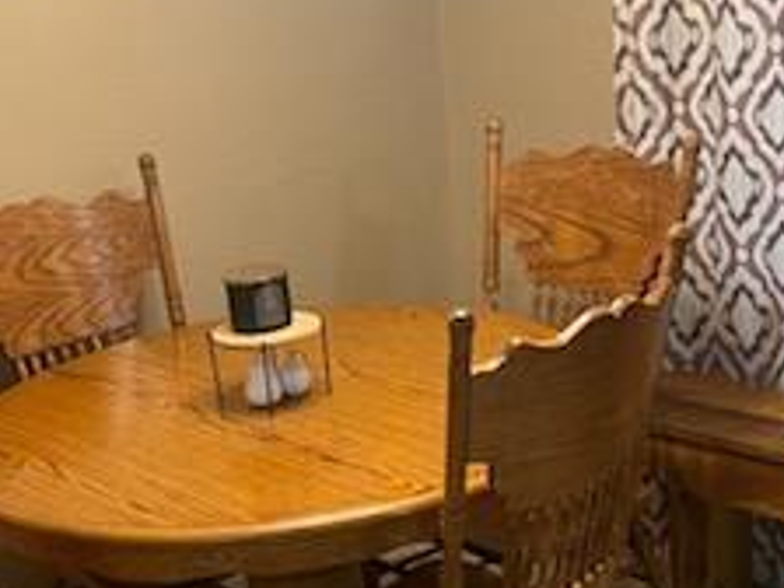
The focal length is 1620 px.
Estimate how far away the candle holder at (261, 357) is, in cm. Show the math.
Endpoints: (209, 361), (329, 361)
Real span ≈ 18.8 cm
Span in the image = 329 - 209 = 120 px
Distance from the camera = focal length × real span / span in the image = 1620 × 18.8 / 120 = 253.8 cm
